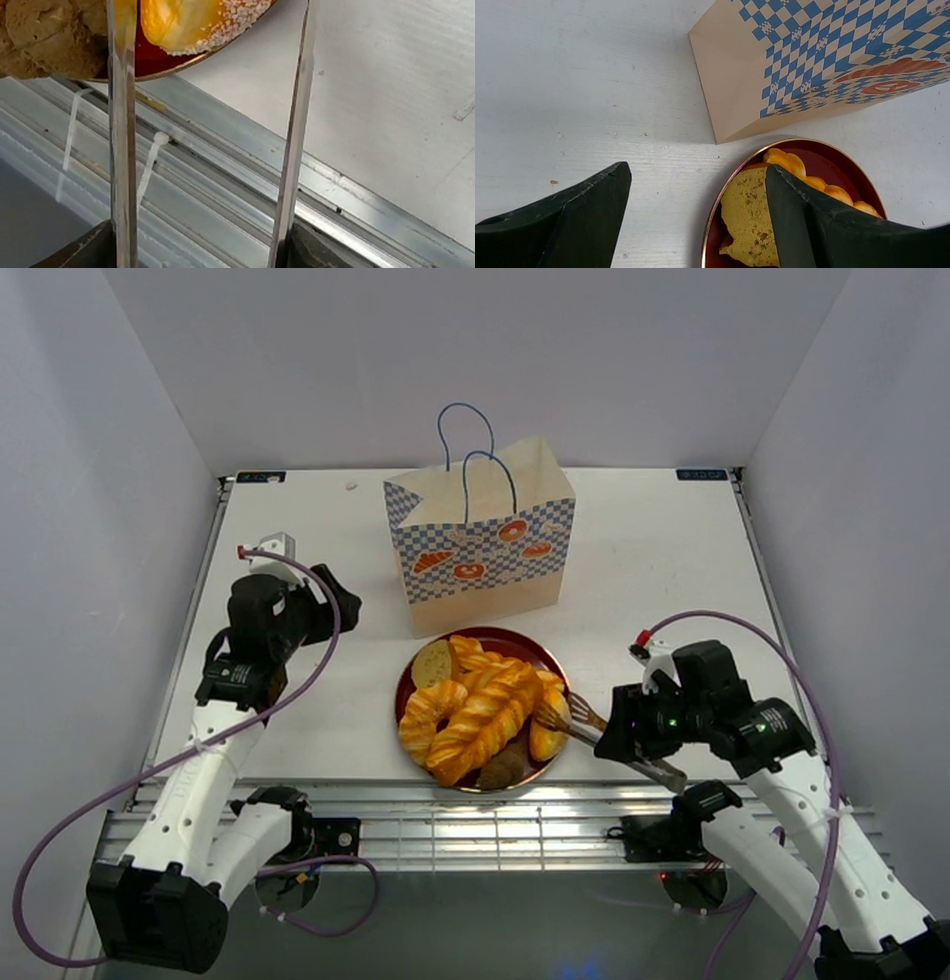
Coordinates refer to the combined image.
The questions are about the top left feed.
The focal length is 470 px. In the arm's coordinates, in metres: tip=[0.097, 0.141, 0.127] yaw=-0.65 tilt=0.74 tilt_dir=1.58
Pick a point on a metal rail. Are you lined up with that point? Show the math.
Metal rail: at (342, 208)
Where the gripper would land if it went straight down: (322, 146)
Offset right in the image ~ 0.011 m
Offset up in the image ~ -0.034 m
Image right, in the arm's axes = (cos(yaw), sin(yaw)) = (cos(-0.65), sin(-0.65)) = (0.796, -0.605)
Image up, in the arm's axes = (-sin(yaw), cos(yaw)) = (0.605, 0.796)
Move = offset right * image right + offset up * image up = 0.011 * (0.796, -0.605) + (-0.034) * (0.605, 0.796) = (-0.012, -0.034) m
Target = tip + move = (0.097, 0.141) + (-0.012, -0.034) = (0.085, 0.107) m
Distance to move = sqrt((-0.012)**2 + (-0.034)**2) = 0.036 m
Lined up (within 0.02 m)? 0.036 >= 0.02, so no
